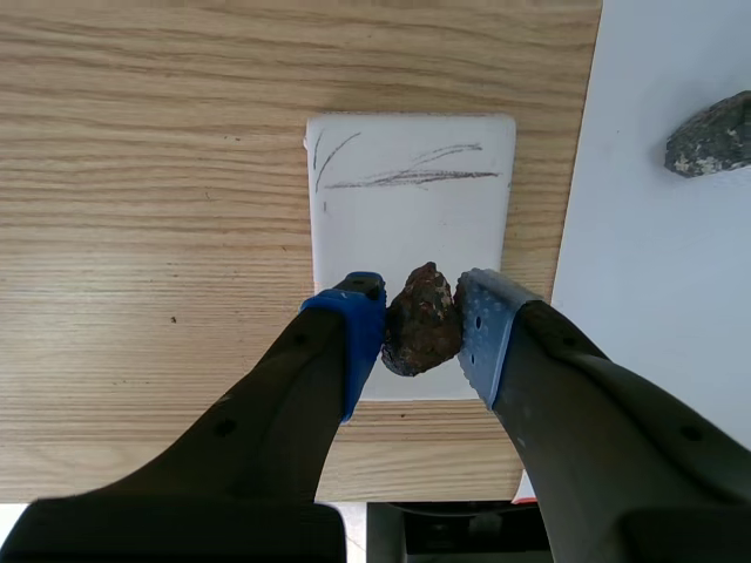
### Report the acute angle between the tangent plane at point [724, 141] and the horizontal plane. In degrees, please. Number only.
34

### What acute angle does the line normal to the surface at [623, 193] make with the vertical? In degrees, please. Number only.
1

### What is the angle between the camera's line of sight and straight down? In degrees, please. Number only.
23

